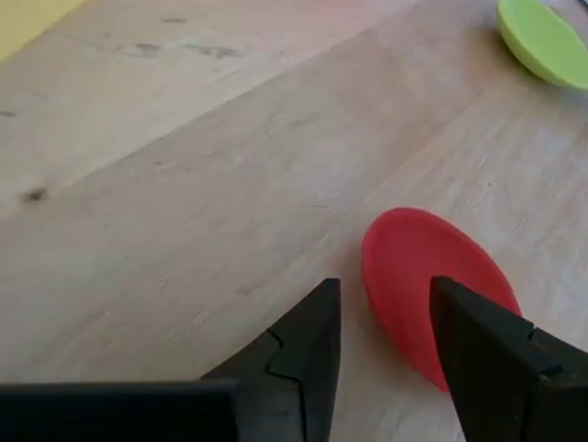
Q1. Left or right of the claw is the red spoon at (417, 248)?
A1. right

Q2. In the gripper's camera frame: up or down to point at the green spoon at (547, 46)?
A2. up

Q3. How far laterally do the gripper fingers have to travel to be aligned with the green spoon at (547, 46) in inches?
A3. 3.2 inches to the right

